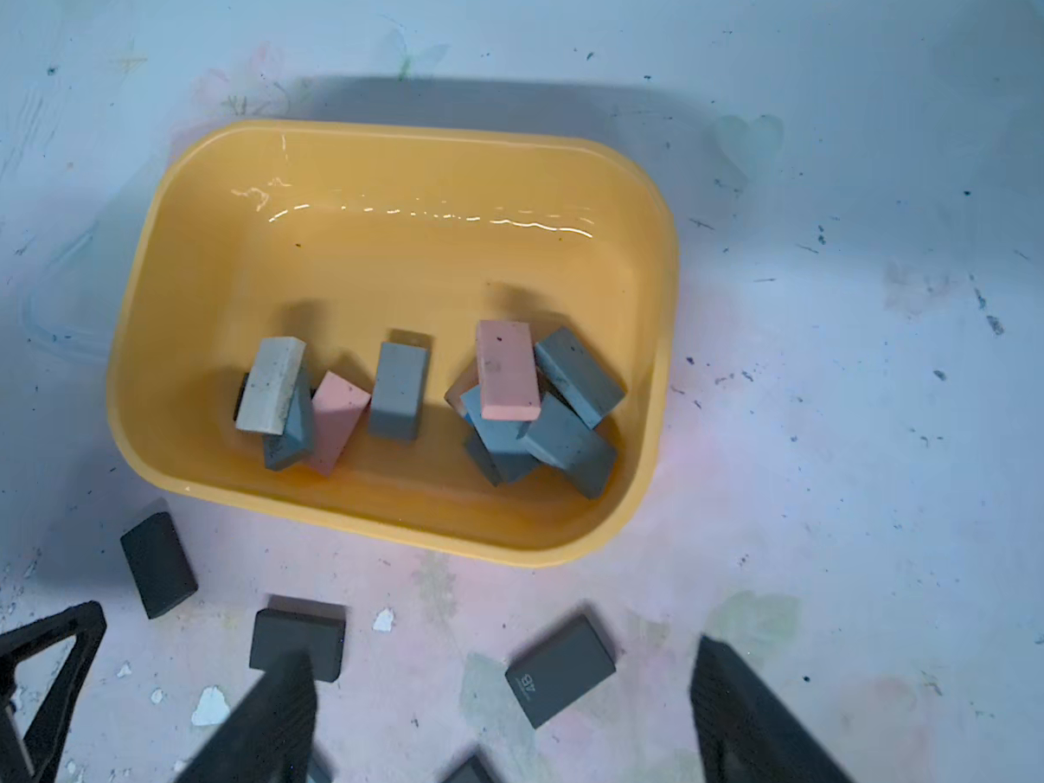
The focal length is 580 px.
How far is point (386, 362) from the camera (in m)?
0.299
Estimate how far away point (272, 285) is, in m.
0.331
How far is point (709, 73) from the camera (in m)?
0.318
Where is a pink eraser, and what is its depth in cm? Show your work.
Location: (511, 401)
Edges: (504, 321), (511, 419)
Apparent span = √((511 − 504)² + (419 − 321)²) = 98 px
True span ≈ 4.5 cm
Distance from the camera = focal length × true span ÷ apparent span = 580 × 4.5 ÷ 98 = 26.6 cm
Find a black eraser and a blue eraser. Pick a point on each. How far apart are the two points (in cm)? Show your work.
Black eraser: at (563, 669), depth ≈ 26.2 cm
Blue eraser: at (575, 373), depth ≈ 27.3 cm
Gap in the image plane ≈ 12.3 cm
Depth gap = 27.3 − 26.2 = 1.1 cm
Straight-line distance = √(gap in the image plane² + depth gap²) = √(12.3² + 1.1²) = 12.3 cm
